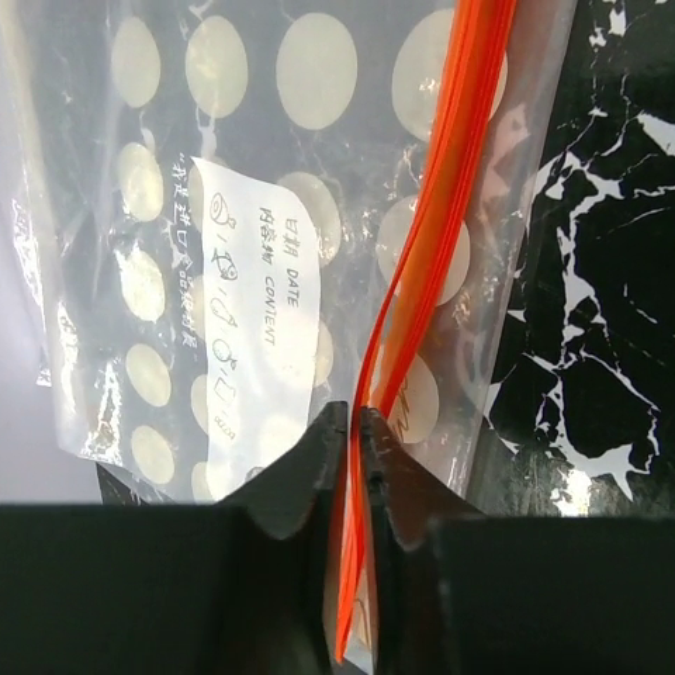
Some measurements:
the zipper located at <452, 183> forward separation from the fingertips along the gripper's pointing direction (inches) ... 1.1
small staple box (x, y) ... Can't see any small staple box.
